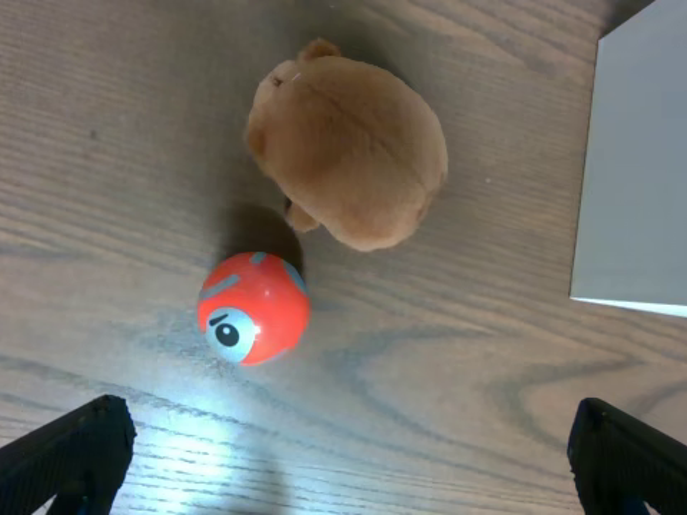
In three-dimensional space, how far apart are the orange ball at (255,309) and point (359,269)? (in cm) Just the number.
=> 8.9
Please identify which of point (359,269) and the brown plush toy at (349,150) is nearest the camera.
=> brown plush toy at (349,150)
For this image, is the camera closer to point (663,239) or not, when compared with point (372,449)? Return a boolean.
=> true
Less than 40 cm between the lens and the orange ball at (255,309)? Return a boolean.
=> true
Length of the straight line joining the brown plush toy at (349,150) and point (372,449)? (in cm) Just the number.
=> 18.5
please estimate depth for point (52,138)
(in cm) Just the number.
=> 26.3
which one is more distant point (264,278) or point (431,398)
=> point (431,398)
distance camera point (229,431)
(in cm) Just the number.
=> 27.4
